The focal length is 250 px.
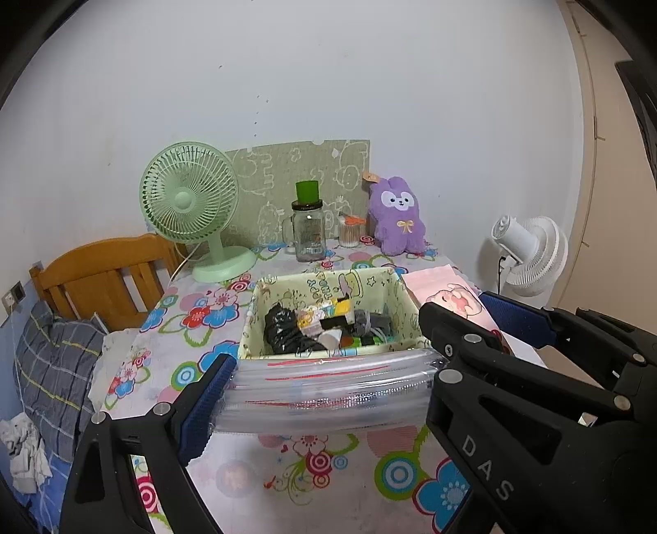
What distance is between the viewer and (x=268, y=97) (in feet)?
1.639

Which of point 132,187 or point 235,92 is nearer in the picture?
point 235,92

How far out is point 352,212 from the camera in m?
0.702

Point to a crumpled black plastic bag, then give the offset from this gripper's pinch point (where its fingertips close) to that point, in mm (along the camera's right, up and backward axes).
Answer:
(283, 328), offset (-57, -16, -169)

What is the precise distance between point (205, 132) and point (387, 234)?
556 mm

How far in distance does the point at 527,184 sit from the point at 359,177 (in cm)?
69.1

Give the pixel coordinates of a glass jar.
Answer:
[309, 234]

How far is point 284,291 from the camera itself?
0.355 metres

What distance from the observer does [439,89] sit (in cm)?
52.0

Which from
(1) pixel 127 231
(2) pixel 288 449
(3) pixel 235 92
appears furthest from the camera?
(1) pixel 127 231

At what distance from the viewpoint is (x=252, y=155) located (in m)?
0.579

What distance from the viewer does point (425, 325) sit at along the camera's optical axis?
121 mm

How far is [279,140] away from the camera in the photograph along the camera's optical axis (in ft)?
1.867

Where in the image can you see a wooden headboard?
[103,279]

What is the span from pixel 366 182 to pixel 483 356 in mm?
673

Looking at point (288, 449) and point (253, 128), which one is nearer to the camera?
point (288, 449)

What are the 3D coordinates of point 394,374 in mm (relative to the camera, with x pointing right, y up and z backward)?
(24, -34, -91)

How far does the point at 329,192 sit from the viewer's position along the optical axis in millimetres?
664

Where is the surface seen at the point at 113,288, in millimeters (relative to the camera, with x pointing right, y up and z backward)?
(-787, -4, -662)

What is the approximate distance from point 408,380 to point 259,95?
0.698 metres

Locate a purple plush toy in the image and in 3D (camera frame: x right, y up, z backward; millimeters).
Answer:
(396, 217), at (161, 171, -594)

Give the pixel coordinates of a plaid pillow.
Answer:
[52, 370]

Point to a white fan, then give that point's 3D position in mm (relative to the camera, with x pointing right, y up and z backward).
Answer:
(530,254), at (635, 103, -617)
